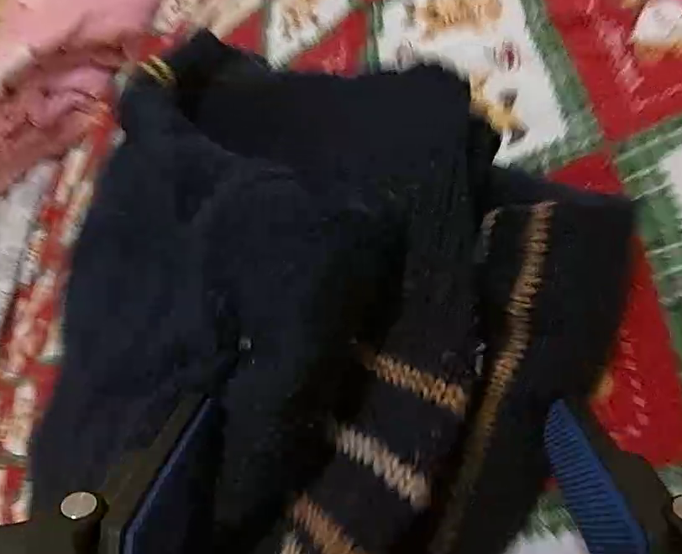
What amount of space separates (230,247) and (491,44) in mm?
135

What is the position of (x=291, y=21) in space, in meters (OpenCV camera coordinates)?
(-0.035, -0.169, 0.314)

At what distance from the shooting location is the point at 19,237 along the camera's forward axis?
0.706 metres

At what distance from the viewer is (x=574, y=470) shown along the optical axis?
0.089 meters

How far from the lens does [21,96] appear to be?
26.75 inches

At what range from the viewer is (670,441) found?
9.3 cm

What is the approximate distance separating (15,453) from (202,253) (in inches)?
16.85

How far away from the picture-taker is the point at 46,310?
1.563ft

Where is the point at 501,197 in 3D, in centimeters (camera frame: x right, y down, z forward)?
(4.1, -2.0, 12.6)

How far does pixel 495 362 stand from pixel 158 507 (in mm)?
77

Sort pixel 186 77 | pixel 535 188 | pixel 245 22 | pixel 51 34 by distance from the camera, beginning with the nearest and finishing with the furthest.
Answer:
1. pixel 535 188
2. pixel 186 77
3. pixel 245 22
4. pixel 51 34

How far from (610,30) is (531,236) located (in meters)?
0.094

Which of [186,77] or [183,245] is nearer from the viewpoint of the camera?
[183,245]

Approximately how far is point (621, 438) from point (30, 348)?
0.536 meters

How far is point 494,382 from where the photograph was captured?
111 mm

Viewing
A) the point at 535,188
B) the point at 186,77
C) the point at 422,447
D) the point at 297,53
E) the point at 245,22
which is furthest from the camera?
the point at 245,22

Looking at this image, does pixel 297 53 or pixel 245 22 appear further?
pixel 245 22

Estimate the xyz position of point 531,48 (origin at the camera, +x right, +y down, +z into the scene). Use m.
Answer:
(0.069, -0.084, 0.167)

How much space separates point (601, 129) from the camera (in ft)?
0.445

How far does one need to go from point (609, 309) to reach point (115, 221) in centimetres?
15.0

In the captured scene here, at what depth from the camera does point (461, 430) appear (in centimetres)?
10.9

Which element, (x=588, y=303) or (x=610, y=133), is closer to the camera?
(x=588, y=303)

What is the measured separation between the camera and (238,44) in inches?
14.19
